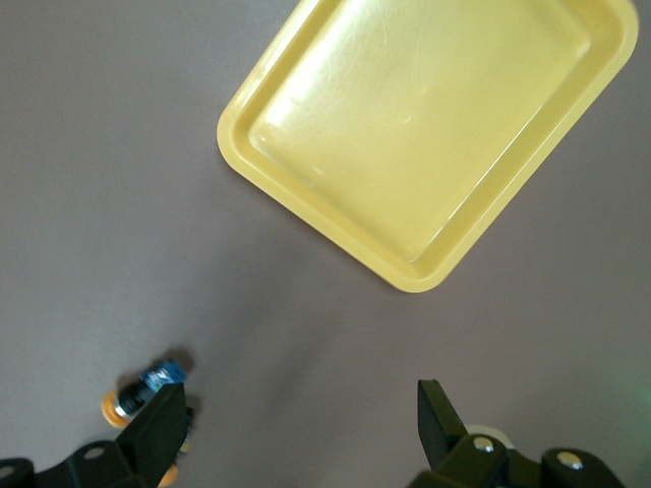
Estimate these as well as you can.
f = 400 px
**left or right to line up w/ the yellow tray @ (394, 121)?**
Right

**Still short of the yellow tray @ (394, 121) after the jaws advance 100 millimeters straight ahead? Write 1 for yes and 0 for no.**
1

